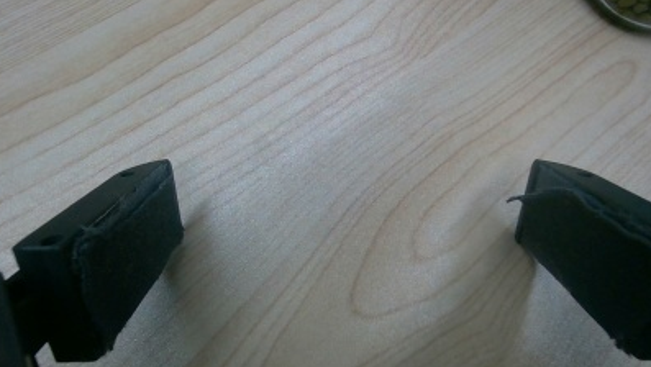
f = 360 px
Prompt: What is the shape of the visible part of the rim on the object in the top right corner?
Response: Curved, like an arc.

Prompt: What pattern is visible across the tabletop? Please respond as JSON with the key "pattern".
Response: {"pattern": "wood grain with curved lines"}

Prompt: Is it the container @ (630, 2) or the point at (18, 125) that's farther from the camera? Return JSON.
Response: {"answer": "container @ (630, 2)"}

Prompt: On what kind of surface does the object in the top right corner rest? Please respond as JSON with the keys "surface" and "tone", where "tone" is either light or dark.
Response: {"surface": "wood-look tabletop", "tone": "light"}

